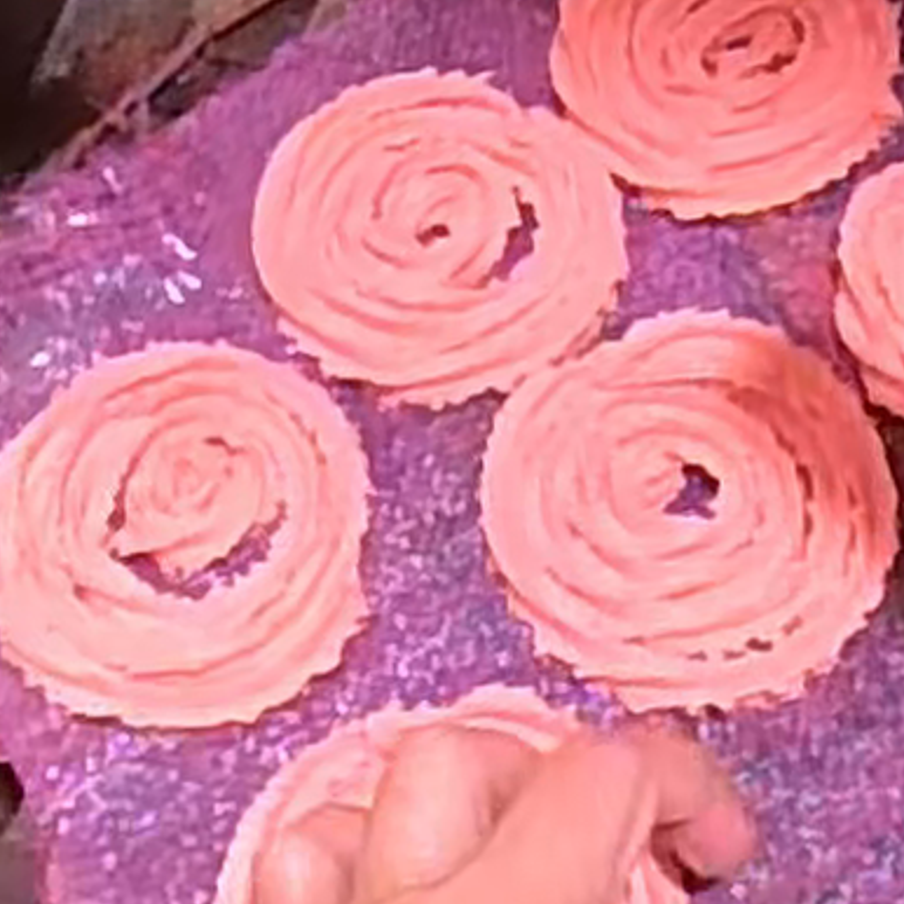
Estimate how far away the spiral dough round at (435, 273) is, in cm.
41.6
